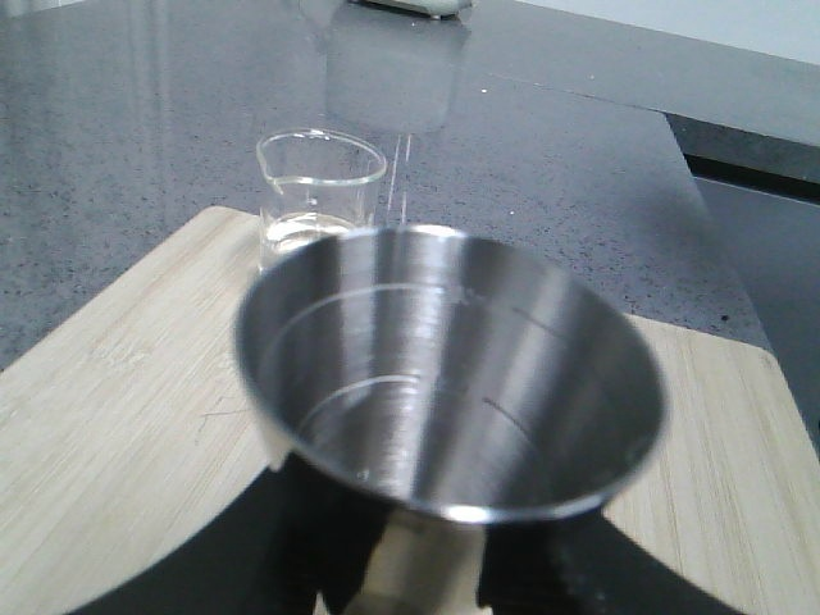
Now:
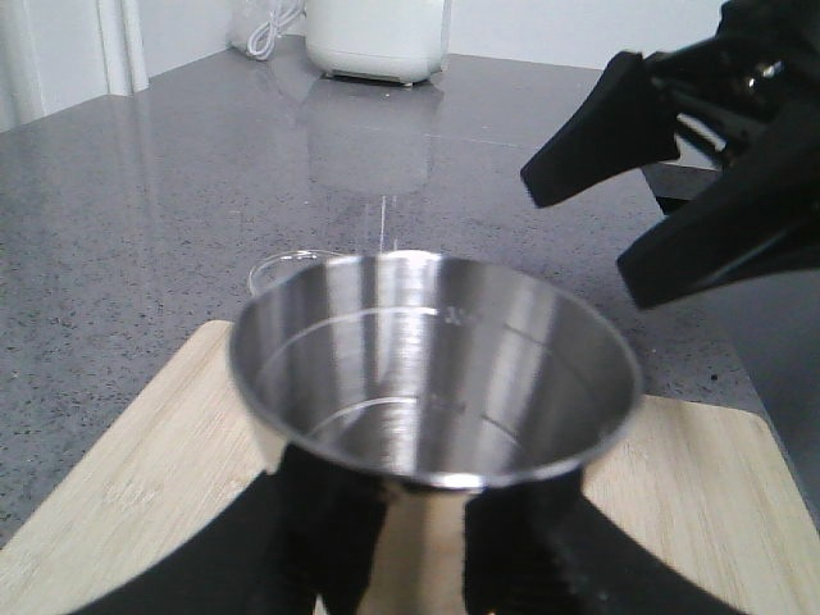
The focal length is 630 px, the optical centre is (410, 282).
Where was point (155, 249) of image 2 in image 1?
[162, 140]
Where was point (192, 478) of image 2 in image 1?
[184, 345]
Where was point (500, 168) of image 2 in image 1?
[523, 104]
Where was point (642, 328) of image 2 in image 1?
[656, 266]
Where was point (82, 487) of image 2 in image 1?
[70, 341]
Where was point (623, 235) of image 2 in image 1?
[644, 179]
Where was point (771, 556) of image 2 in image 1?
[771, 479]
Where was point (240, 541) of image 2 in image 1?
on the gripper
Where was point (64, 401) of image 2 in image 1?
[58, 268]
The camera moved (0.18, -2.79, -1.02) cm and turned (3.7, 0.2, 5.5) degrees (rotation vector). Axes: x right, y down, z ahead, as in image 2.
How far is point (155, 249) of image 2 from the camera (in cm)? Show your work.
In image 1: (162, 140)
Lens distortion: small
Without the rotation = (162, 140) rotated by (-3.7, -0.2, -5.5) degrees = (152, 206)
Parallax in y = 206 − 249 = -43 px
Pixels from centre = 206 − 282 = -76 px
Depth = (focal length × move down − pixels from centre × move ahead) / parallax = (630 × (-2.79) − (-76) × (-1.02)) / (-43) = (-1757.7 − 77.52) / (-43) = -1835.22 / (-43) = 42.7 cm
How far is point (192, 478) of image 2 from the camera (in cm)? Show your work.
In image 1: (184, 345)
Lens distortion: small
Without the rotation = (184, 345) rotated by (-3.7, -0.2, -5.5) degrees = (188, 408)
Parallax in y = 408 − 478 = -70 px
Pixels from centre = 408 − 282 = 126 px
Depth = (focal length × move down − pixels from centre × move ahead) / parallax = (630 × (-2.79) − 126 × (-1.02)) / (-70) = (-1757.7 − (-128.52)) / (-70) = -1629.18 / (-70) = 23.3 cm
